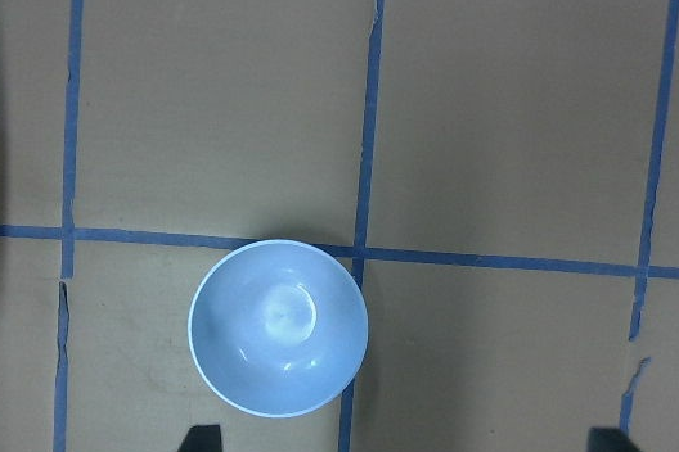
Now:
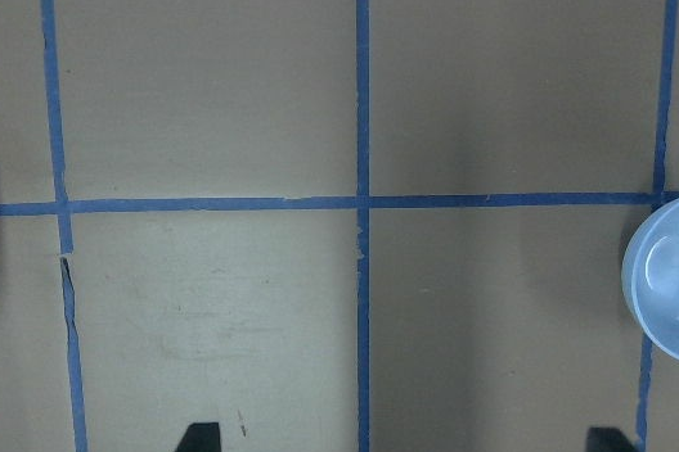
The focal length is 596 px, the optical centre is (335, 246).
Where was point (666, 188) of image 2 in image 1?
[651, 262]
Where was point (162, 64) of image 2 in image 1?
[178, 106]
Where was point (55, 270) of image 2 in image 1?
[54, 294]
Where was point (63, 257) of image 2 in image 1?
[62, 282]
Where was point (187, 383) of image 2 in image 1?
[170, 417]
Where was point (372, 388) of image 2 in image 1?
[353, 437]
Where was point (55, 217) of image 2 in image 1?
[59, 242]
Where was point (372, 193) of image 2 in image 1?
[368, 244]
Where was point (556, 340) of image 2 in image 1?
[537, 403]
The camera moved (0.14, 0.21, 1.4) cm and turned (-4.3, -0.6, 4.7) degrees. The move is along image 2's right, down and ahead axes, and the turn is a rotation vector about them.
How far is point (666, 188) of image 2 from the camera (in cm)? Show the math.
In image 1: (651, 262)
Lens distortion: small
With the camera's turn undone = (651, 262) rotated by (4.3, 0.6, -4.7) degrees = (658, 191)
Parallax in x = 658 − 666 = -8 px, too small to triangulate
Depth ≈ 48.6 cm
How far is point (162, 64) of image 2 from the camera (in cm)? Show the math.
In image 1: (178, 106)
Lens distortion: small
With the camera's turn undone = (178, 106) rotated by (4.3, 0.6, -4.7) degrees = (169, 72)
Parallax in y = 72 − 64 = 8 px, too small to triangulate
Depth ≈ 46.6 cm
